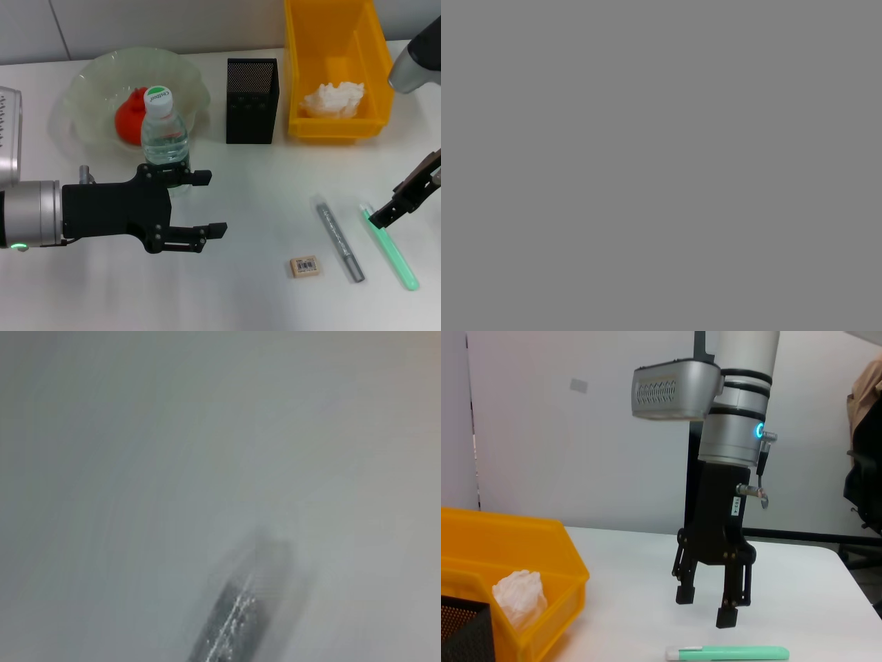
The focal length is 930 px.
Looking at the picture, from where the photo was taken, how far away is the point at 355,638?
24.7 centimetres

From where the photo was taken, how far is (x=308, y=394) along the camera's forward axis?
26.2 cm

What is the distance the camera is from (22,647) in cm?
25.0

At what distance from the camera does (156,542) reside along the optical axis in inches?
10.01

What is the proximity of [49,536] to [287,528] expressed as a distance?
2.55 inches

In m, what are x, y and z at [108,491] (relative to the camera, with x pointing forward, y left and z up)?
(0.258, 0.031, 0.001)

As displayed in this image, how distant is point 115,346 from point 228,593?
0.078 metres

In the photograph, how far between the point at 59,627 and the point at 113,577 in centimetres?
2.0

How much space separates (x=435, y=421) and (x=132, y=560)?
0.091 metres

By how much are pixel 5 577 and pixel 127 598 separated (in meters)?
0.034

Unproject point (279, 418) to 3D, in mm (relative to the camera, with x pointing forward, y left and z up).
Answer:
(261, -16, 22)

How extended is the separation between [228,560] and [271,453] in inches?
1.26

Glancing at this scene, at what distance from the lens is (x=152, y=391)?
0.264 m

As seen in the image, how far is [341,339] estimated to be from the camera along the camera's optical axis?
265 millimetres

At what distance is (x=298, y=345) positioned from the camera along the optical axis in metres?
0.265

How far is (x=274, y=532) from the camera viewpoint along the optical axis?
254 mm

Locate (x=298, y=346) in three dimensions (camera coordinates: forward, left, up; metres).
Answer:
(0.265, -0.022, 0.042)

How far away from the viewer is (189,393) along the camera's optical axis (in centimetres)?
26.3
